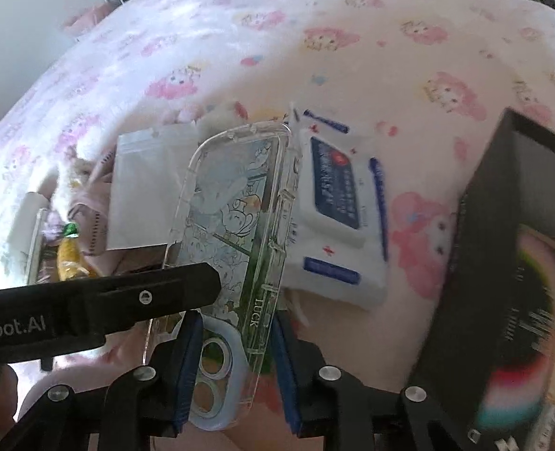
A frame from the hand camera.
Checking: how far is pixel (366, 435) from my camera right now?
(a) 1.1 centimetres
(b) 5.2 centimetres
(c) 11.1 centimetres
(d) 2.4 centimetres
(b) 5.2 centimetres
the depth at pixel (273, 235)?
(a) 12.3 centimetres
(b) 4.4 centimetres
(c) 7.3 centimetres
(a) 12.3 centimetres
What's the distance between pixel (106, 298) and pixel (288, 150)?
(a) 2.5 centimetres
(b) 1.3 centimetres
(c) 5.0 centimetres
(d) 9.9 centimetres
(d) 9.9 centimetres
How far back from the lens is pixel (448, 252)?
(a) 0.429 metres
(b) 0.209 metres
(b) 0.209 metres
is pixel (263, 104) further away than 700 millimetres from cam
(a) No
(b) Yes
(a) No
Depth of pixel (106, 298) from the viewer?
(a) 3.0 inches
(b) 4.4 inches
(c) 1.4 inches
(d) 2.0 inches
(a) 3.0 inches
